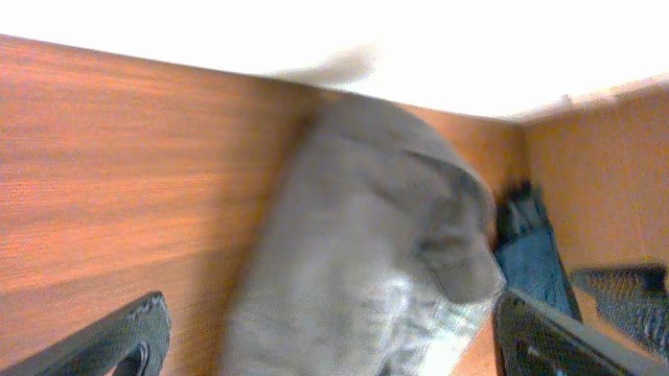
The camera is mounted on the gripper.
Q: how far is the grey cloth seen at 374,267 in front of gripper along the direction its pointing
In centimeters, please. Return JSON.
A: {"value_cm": 17}
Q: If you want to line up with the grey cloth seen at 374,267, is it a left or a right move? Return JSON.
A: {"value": "right"}
